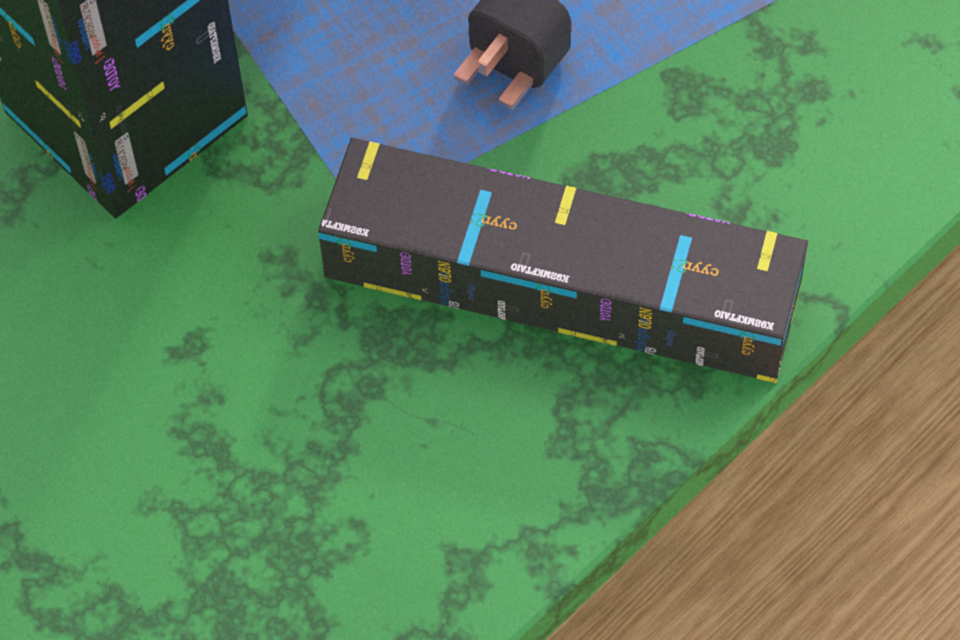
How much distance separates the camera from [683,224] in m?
1.036

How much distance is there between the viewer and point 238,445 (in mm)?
1037

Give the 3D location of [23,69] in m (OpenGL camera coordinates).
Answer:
(-0.177, 0.097, -1.046)

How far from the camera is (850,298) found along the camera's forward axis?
106.3 cm

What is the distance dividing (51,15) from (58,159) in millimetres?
131

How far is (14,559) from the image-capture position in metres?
1.015

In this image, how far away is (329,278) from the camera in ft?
3.510

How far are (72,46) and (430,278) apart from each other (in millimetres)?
167

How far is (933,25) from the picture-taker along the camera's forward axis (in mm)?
1124

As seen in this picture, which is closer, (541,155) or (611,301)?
(611,301)

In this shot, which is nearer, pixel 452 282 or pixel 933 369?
pixel 452 282

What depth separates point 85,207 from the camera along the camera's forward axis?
42.88 inches

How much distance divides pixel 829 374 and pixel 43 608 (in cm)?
105.7

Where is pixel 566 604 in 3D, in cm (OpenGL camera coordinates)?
(3.2, -10.7, -101.6)

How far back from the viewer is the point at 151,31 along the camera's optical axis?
3.319ft

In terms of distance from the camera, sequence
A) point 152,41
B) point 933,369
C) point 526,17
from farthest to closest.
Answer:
1. point 933,369
2. point 526,17
3. point 152,41

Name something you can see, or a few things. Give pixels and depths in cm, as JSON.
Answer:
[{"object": "box", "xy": [562, 259], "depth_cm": 102.9}]

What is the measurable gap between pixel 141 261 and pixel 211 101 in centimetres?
7.0
